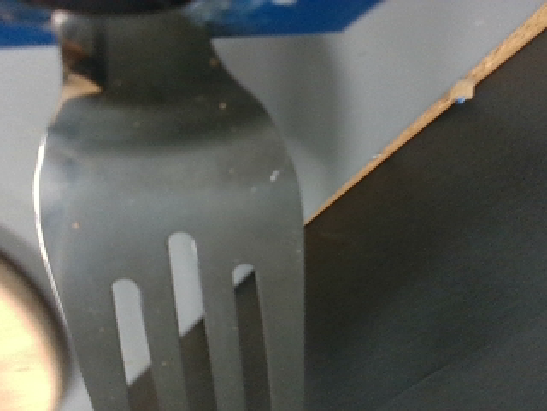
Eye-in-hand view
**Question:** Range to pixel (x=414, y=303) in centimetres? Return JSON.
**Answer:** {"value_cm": 30.3}

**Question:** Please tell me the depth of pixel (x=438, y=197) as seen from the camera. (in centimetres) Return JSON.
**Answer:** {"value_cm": 34.5}

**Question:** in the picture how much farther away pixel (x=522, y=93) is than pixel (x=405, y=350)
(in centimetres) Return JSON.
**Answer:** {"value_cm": 6.5}

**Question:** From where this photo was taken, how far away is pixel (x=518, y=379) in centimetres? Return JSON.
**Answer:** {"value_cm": 23.6}

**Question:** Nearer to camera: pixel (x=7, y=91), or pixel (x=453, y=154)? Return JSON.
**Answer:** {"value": "pixel (x=7, y=91)"}

